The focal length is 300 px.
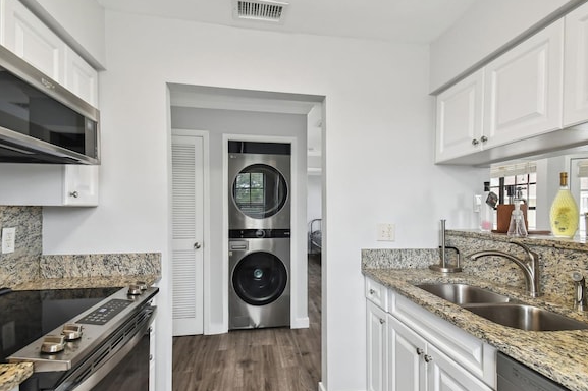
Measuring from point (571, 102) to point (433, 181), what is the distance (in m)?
0.99

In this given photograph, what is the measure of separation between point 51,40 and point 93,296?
1.19 meters

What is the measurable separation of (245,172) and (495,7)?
245 centimetres

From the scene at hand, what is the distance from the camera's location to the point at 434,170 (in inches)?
85.1

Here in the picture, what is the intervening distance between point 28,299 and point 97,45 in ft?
4.46

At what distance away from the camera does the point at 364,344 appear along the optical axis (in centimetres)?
202

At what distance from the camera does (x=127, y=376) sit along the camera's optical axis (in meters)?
1.27

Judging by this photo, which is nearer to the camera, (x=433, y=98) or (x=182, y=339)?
(x=433, y=98)

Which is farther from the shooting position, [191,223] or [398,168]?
[191,223]

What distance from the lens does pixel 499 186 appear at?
2234mm

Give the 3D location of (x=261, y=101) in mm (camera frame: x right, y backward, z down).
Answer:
(-323, -3031, -933)

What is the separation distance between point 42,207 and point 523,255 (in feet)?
8.76

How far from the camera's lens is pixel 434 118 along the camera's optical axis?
216cm

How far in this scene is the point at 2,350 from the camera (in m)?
0.88

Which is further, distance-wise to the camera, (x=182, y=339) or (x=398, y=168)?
(x=182, y=339)

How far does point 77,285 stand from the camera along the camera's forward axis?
1.57 m

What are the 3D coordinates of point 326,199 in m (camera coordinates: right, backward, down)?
(0.22, -2.02, 0.03)

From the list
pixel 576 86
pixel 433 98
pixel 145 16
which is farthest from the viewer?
pixel 433 98

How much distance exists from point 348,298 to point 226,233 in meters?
1.64

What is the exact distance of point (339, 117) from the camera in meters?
2.05

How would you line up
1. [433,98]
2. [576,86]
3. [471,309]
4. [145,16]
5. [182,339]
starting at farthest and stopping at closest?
[182,339]
[433,98]
[145,16]
[471,309]
[576,86]

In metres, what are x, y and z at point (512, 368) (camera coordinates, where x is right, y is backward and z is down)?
(0.66, -0.91, 0.53)

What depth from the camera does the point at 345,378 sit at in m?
1.99
